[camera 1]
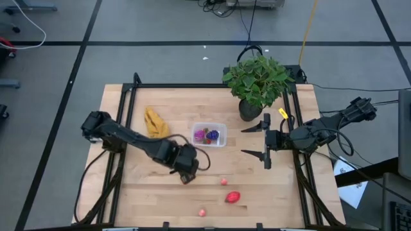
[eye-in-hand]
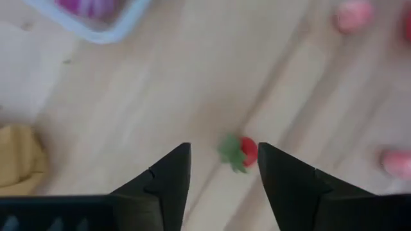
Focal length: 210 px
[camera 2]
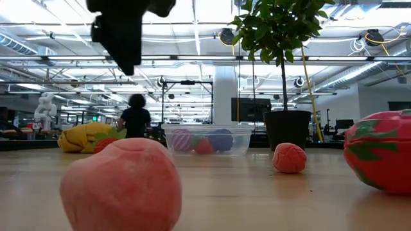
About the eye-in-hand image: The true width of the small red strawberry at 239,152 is 4 cm.
